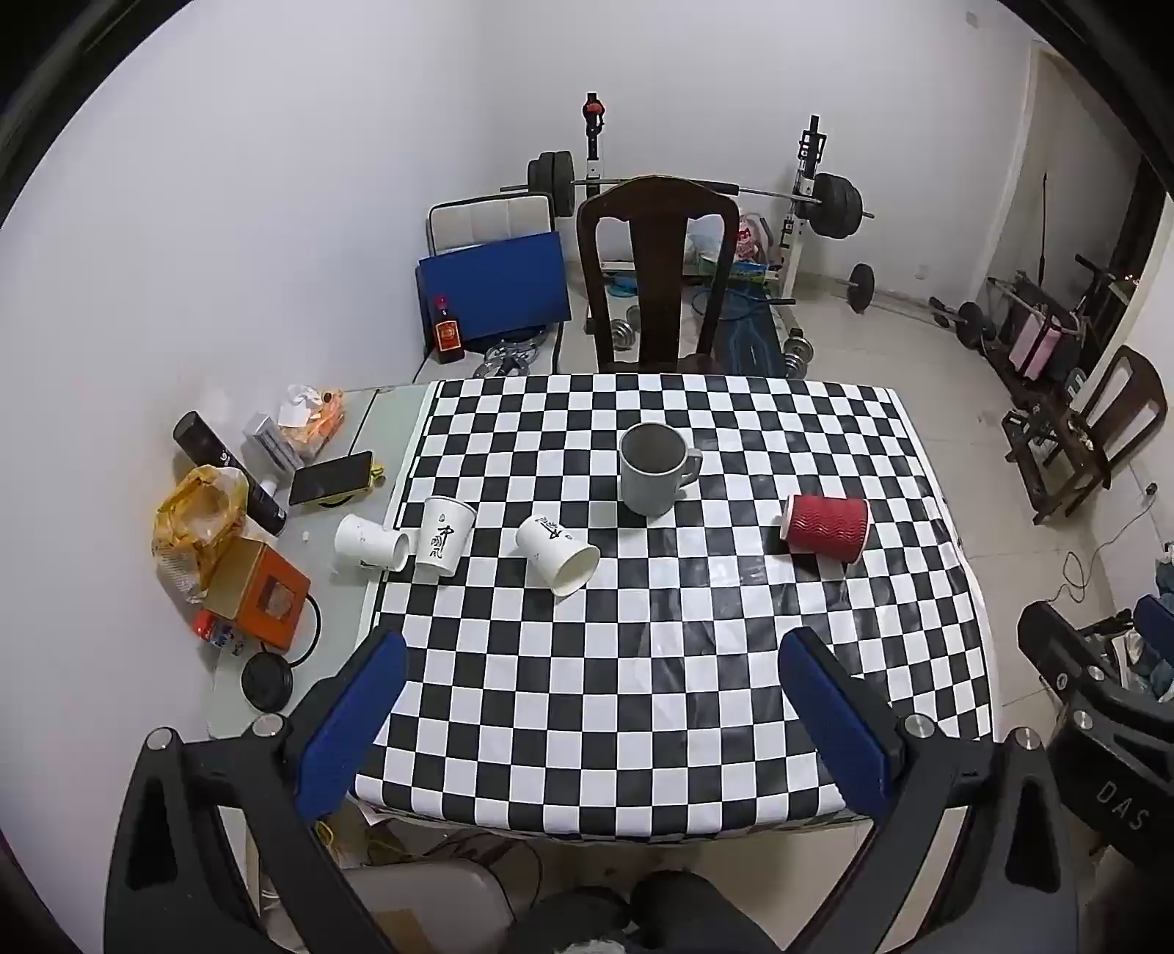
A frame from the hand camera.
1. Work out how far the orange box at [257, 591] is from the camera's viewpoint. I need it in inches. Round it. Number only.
17
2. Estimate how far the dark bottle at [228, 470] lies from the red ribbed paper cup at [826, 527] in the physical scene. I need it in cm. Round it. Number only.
76
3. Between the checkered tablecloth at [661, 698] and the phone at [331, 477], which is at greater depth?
phone
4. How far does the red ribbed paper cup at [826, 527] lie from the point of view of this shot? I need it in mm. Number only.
496
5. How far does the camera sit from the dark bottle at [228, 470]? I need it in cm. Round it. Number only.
45
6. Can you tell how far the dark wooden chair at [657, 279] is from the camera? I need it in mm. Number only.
1055
